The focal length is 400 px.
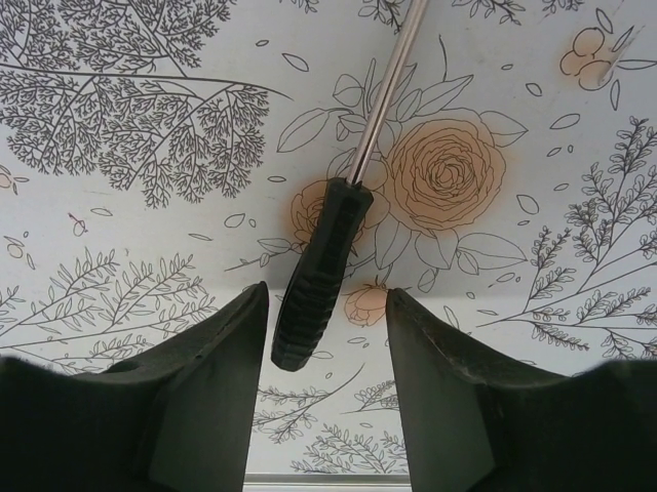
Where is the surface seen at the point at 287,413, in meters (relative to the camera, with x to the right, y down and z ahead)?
(-0.020, 0.078, 0.184)

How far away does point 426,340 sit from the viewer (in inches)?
3.61

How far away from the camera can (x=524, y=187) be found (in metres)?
0.134

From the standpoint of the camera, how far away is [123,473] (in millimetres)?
56

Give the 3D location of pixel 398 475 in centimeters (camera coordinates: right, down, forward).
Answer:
(3.3, 11.3, 19.7)

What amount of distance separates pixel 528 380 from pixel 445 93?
89mm

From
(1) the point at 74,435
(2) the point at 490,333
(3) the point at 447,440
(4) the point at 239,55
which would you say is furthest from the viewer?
(2) the point at 490,333

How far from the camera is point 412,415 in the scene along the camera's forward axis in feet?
0.334

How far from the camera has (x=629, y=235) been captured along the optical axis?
13.9 centimetres

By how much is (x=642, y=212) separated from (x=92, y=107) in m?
0.186

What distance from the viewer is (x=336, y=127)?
12.9 cm

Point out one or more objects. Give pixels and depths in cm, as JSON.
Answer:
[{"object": "screwdriver", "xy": [333, 220], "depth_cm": 13.4}, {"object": "floral table cover", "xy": [124, 236], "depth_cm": 15.0}]

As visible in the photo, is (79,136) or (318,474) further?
(318,474)

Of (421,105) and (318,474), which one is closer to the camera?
(421,105)

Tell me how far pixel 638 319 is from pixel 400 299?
0.100 m

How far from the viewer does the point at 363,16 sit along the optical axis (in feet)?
0.379

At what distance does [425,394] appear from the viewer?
8.5 centimetres
